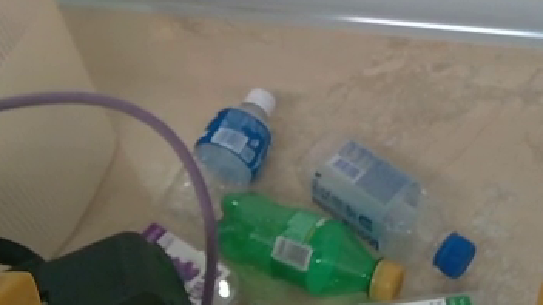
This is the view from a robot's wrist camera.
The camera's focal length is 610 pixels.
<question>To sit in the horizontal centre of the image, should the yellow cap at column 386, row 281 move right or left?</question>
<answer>left</answer>
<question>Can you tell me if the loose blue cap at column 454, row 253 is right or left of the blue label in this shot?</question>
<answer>right</answer>
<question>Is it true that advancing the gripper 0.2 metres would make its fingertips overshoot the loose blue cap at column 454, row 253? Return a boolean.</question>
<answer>False</answer>
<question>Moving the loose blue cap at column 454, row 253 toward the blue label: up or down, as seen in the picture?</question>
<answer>up</answer>
